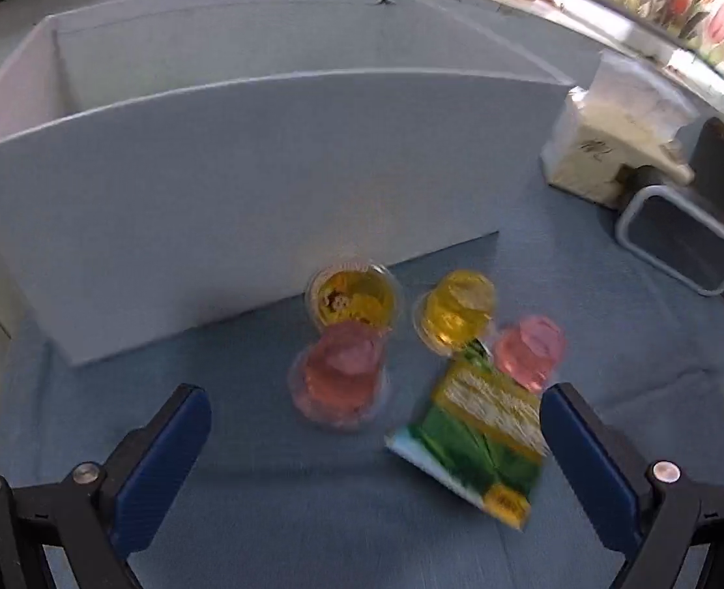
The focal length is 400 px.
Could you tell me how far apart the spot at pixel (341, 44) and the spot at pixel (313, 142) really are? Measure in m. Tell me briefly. About 0.229 m.
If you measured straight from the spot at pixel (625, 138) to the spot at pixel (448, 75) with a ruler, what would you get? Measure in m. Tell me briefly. About 0.238 m.
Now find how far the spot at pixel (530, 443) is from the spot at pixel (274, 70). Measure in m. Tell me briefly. Around 0.324 m, point to point.
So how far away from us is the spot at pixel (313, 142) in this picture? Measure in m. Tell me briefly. Somewhere near 0.139 m.
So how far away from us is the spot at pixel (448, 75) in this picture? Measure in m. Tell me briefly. That's 0.143 m.
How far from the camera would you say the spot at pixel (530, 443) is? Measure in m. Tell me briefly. Maybe 0.156 m.
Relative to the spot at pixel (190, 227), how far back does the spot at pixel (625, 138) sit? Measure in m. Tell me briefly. The spot at pixel (625, 138) sits 0.134 m further back.
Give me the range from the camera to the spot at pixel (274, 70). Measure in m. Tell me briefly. Its depth is about 0.294 m.
